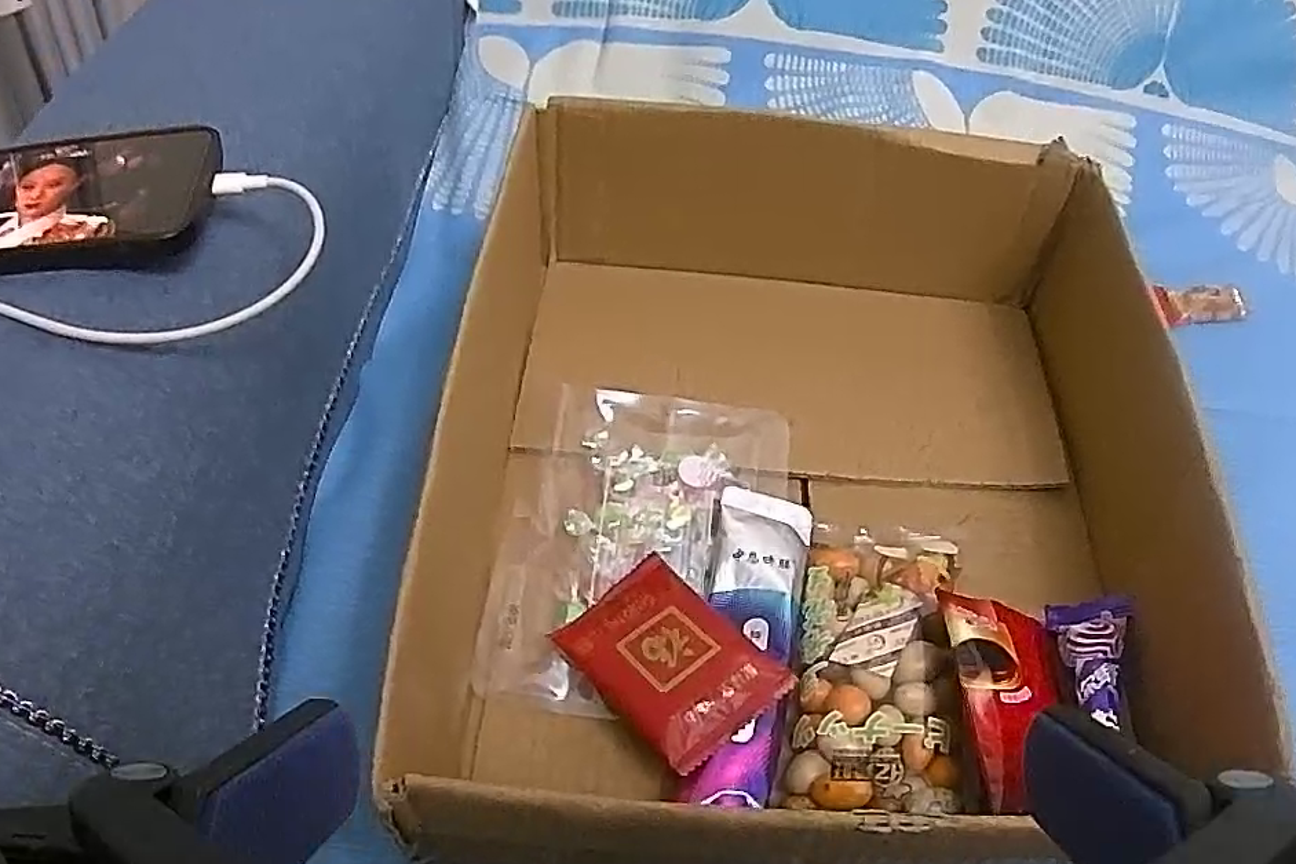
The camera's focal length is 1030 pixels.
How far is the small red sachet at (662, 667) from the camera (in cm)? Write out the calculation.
Real size ≈ 5.3 cm
Endpoints: (618, 713), (717, 613)
Apparent size = √((717 - 618)² + (713 - 613)²) = 141 px
Depth = focal length × real size / apparent size = 1030 × 5.3 / 141 = 38.7 cm
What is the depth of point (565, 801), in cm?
26.3
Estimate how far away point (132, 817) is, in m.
0.081
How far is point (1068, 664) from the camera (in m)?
0.391
